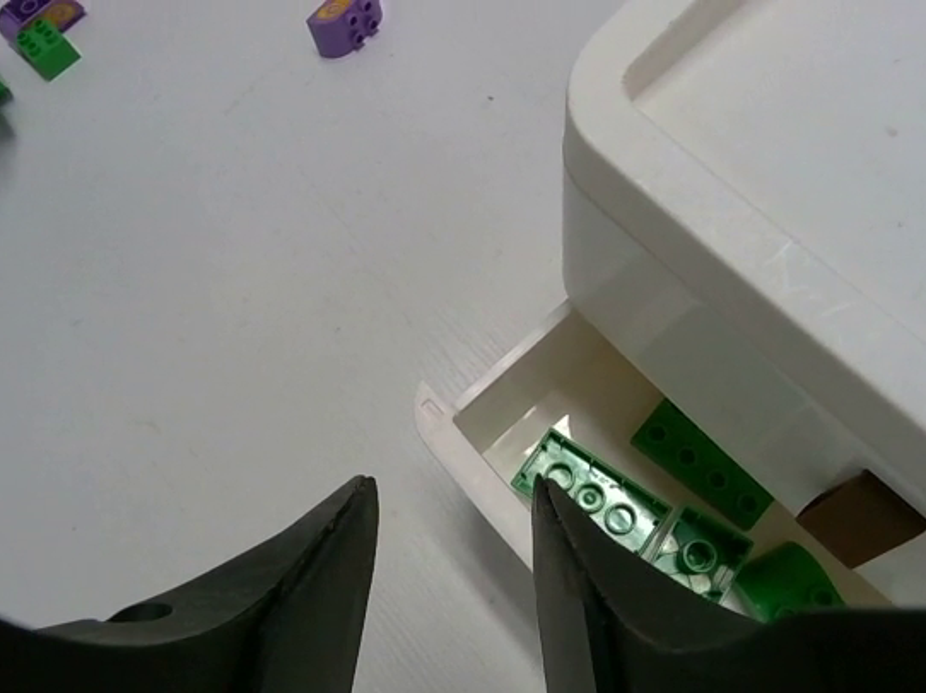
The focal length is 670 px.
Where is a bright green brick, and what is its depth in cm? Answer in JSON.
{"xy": [624, 511], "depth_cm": 28.7}
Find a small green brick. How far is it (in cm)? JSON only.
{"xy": [670, 439], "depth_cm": 29.5}
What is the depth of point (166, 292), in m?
0.460
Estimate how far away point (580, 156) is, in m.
0.174
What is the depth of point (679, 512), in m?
0.278
